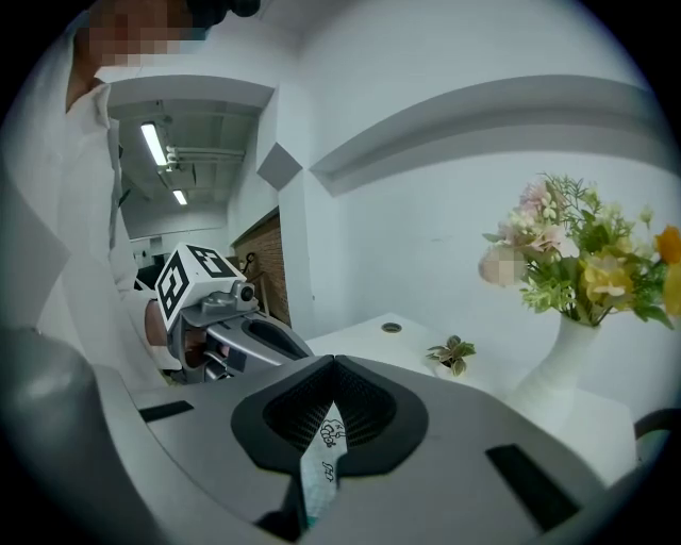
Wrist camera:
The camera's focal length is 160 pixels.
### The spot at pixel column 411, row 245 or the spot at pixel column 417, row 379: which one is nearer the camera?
the spot at pixel column 417, row 379

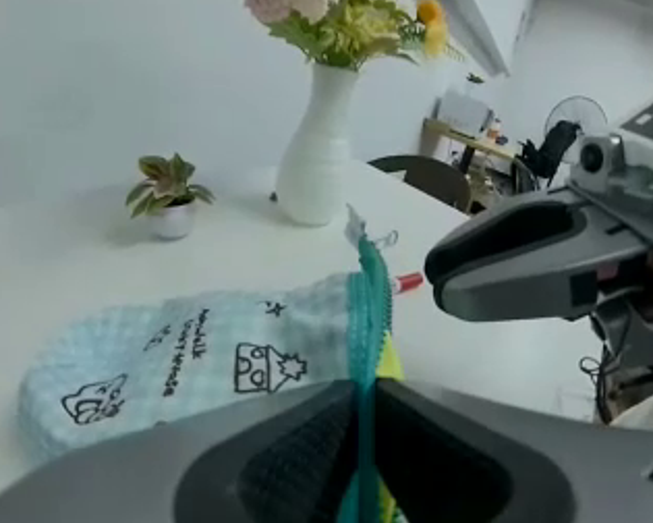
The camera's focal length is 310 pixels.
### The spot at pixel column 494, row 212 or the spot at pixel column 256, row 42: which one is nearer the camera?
the spot at pixel column 494, row 212

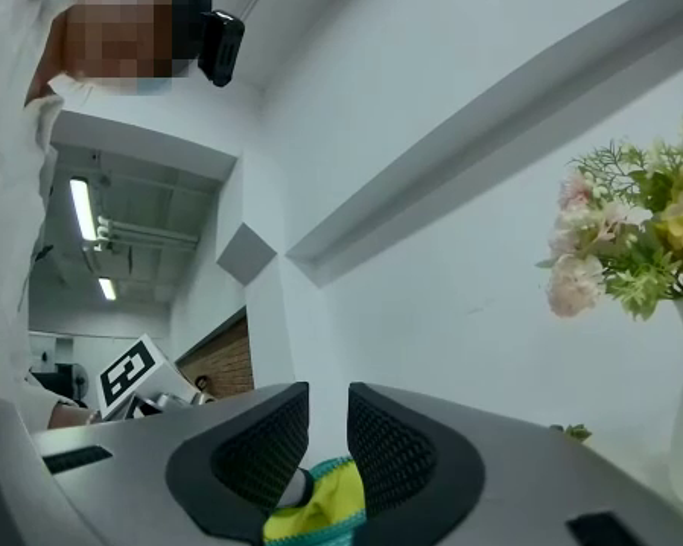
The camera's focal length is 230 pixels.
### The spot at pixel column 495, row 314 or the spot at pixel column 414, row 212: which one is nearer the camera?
the spot at pixel column 495, row 314

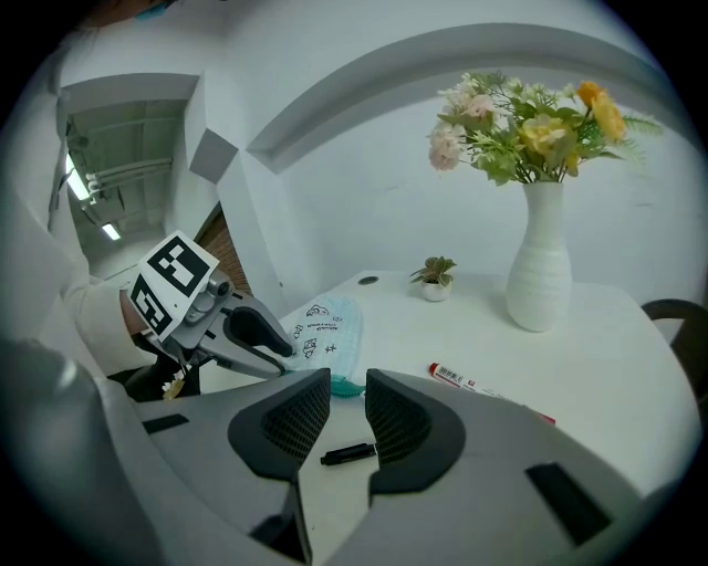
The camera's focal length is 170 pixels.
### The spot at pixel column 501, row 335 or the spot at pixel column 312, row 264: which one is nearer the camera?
the spot at pixel column 501, row 335

